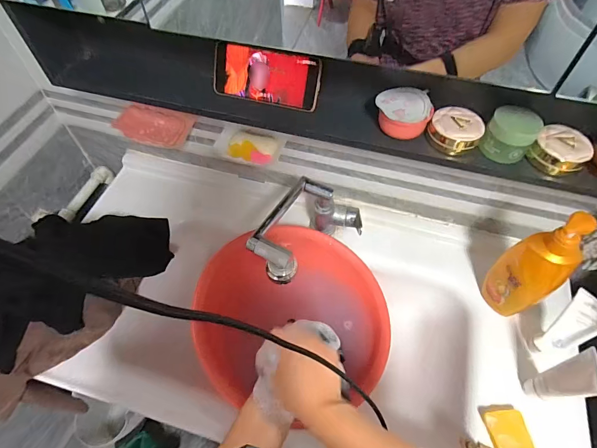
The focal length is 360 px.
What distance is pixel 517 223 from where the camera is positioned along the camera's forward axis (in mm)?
706

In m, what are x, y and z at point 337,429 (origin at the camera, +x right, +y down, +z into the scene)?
(0.042, 0.220, 0.383)

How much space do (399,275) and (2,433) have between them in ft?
3.671

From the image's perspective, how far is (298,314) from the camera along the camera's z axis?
2.449ft

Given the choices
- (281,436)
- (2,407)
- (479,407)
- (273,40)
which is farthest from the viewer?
(273,40)

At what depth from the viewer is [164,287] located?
2.378 ft

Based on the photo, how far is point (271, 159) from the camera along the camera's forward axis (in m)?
0.676

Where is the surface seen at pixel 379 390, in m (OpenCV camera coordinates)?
(0.170, 0.348, 0.747)

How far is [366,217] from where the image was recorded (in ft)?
2.622

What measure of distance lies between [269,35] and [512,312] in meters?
2.155

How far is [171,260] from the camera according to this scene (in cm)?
74.8

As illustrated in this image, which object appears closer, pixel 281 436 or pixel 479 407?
pixel 281 436

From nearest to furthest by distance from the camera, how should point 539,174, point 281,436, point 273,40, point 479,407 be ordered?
point 281,436
point 539,174
point 479,407
point 273,40

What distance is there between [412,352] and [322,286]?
0.236 m

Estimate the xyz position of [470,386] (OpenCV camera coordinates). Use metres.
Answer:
(0.299, 0.282, 0.621)

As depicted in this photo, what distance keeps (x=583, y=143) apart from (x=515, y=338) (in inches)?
14.28

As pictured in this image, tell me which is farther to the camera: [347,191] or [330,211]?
[347,191]

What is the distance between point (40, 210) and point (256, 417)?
2.693ft

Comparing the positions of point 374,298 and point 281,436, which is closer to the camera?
point 281,436

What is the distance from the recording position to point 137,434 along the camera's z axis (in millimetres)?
1205

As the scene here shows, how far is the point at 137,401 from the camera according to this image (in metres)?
0.698

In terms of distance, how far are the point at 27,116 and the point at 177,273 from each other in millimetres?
512

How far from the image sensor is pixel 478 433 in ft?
1.868
